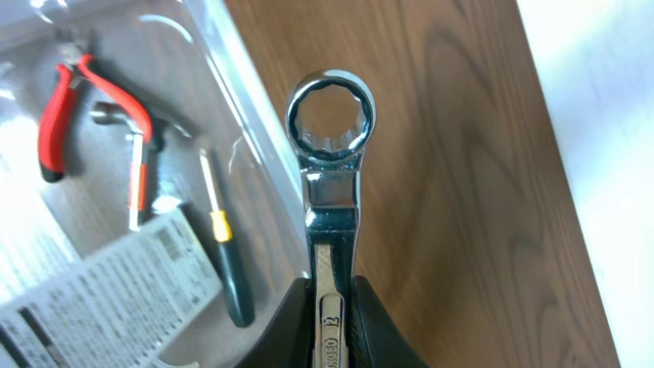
> Length of the straight line joining the spot at pixel (334, 194) and the spot at pixel (417, 139), in centimetres? Digits only.
26.8
> Length of the straight line joining the spot at pixel (428, 295) and the spot at pixel (505, 209), in centimetres? Digits only.
12.8
> what is distance of the spot at pixel (417, 139) to the camera
I need it in centimetres. Digits only.
32.4
> Along the camera's viewing axis, how much farther is the spot at pixel (428, 295) than the spot at pixel (51, 223), in centimetres? Digits only.
10.2
> What's the as-the-crow-flies distance from the spot at pixel (632, 66) to the spot at pixel (51, 223), in centimetres? Digits only.
47.8
> camera to the spot at pixel (334, 194) distance pls
I need it in centimetres. Digits only.
7.5
